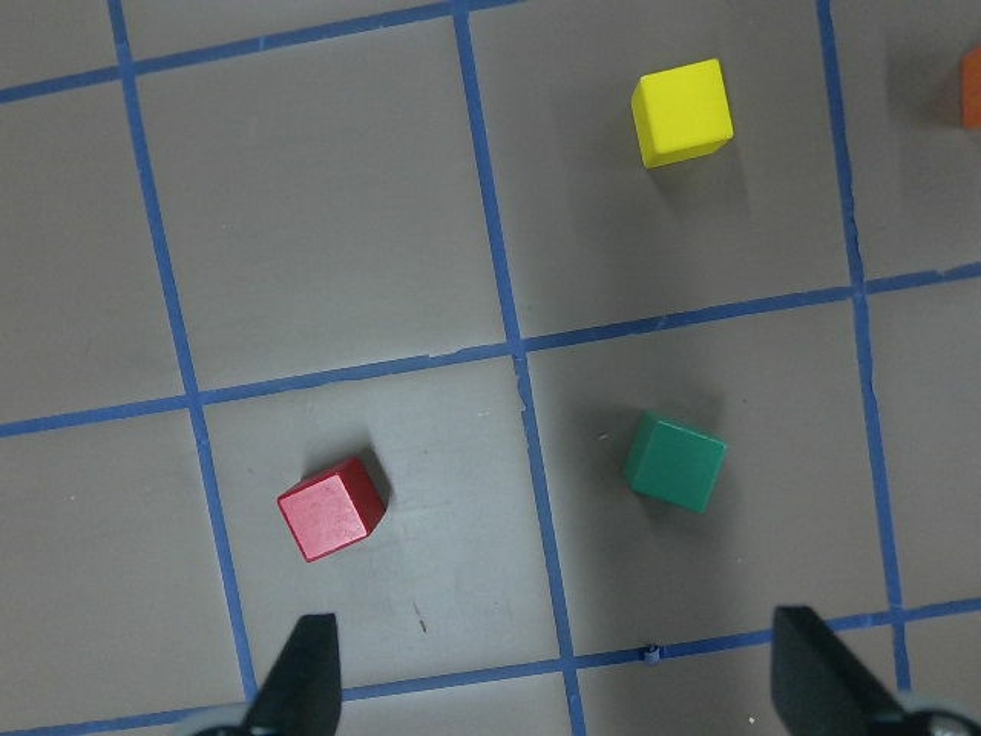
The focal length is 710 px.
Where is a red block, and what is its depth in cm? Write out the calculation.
Position in the image: (331, 509)
Edge pixels: (291, 529), (374, 489)
Span in pixels = √((374 − 291)² + (529 − 489)²) = 92 px
Real span ≈ 6.4 cm
Depth = focal length × real span ÷ span in pixels = 710 × 6.4 ÷ 92 = 49.4 cm
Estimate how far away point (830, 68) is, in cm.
48.3
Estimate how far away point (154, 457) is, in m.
0.53
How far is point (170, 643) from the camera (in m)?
0.54
